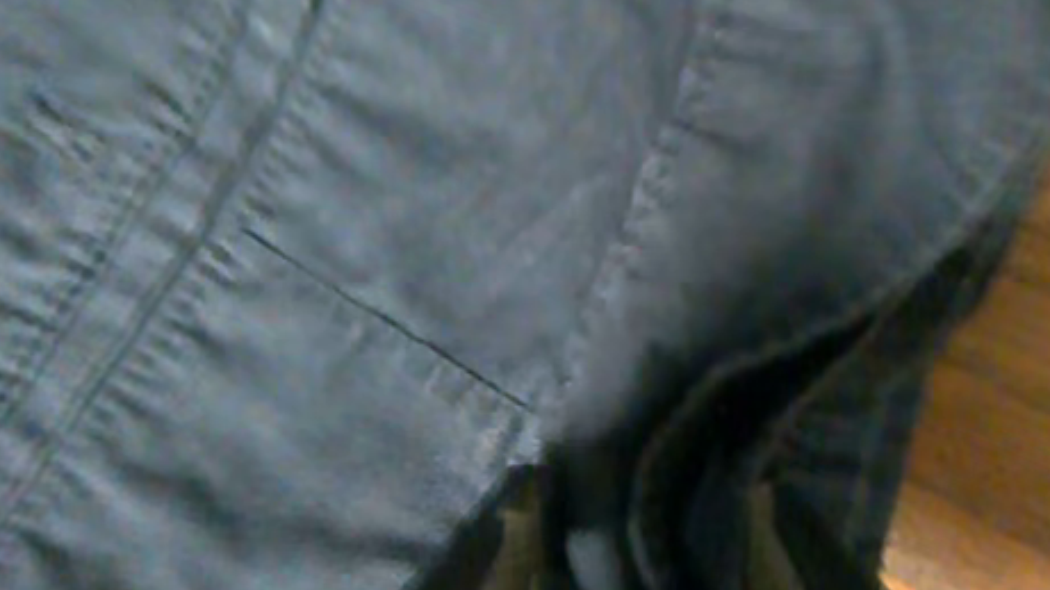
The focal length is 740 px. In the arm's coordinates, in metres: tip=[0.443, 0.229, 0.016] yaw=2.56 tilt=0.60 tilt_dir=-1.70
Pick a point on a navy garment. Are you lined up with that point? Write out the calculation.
Navy garment: at (463, 153)
Going straight down, the gripper lands at: (670, 492)
Error right in the image ~ -0.042 m
Error up in the image ~ 0.056 m
Image right, in the arm's axes = (cos(yaw), sin(yaw)) = (cos(2.56), sin(2.56)) = (-0.836, 0.549)
Image up, in the arm's axes = (-sin(yaw), cos(yaw)) = (-0.549, -0.836)
Move = error right * image right + error up * image up = -0.042 * (-0.836, 0.549) + 0.056 * (-0.549, -0.836) = (0.004, -0.070) m
Goal = tip + move = (0.443, 0.229) + (0.004, -0.070) = (0.447, 0.159) m
Length of the move = sqrt(0.004**2 + (-0.070)**2) = 0.070 m
Lined up (within 0.02 m)? 0.070 >= 0.02, so no
